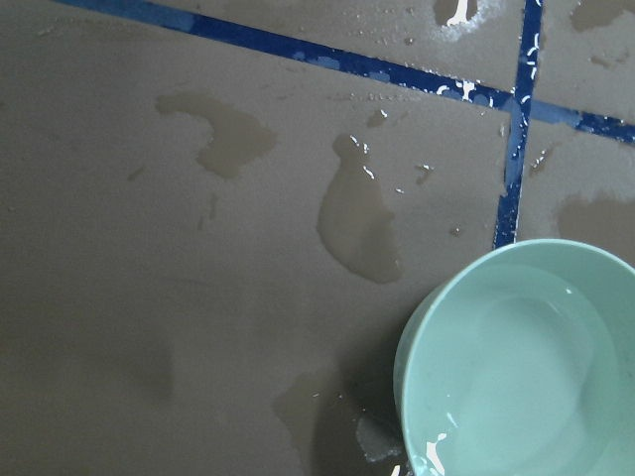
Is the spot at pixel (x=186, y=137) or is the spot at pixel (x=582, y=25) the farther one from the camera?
The spot at pixel (x=582, y=25).
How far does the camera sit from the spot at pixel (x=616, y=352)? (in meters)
0.198 m.
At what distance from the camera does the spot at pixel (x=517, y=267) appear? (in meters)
0.193 m.
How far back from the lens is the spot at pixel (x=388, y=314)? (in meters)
0.207 m.
